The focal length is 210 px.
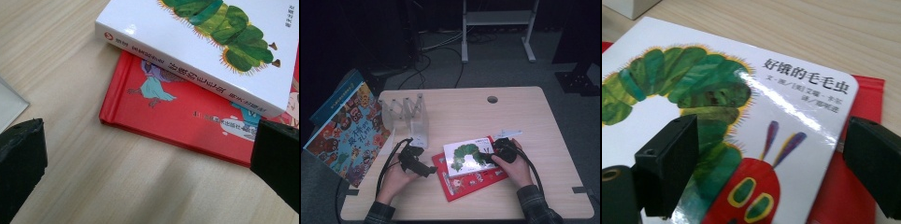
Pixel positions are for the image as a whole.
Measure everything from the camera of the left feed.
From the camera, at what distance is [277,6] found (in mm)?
166

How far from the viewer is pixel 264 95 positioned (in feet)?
0.434

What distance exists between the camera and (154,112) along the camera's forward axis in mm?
132

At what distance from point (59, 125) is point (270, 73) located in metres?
0.137

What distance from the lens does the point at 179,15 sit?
14.3 cm

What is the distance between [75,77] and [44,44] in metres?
0.036

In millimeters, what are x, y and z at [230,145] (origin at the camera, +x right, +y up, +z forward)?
(49, -21, 134)

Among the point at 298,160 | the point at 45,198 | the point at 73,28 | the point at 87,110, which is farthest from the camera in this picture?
the point at 73,28

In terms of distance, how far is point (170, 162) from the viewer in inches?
5.24

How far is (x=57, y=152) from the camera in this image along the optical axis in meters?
0.122

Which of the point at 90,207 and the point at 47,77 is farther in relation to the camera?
the point at 47,77

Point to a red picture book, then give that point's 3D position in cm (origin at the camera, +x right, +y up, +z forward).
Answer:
(195, 115), at (2.9, -0.2, 13.6)

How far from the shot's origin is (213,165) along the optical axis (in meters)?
0.138

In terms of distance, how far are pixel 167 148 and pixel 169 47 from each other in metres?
0.064

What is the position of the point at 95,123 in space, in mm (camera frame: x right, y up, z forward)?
(-35, -7, 133)

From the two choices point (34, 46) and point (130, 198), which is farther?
point (34, 46)

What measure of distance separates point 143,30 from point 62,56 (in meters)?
0.061

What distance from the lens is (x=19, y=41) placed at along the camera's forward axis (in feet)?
0.470
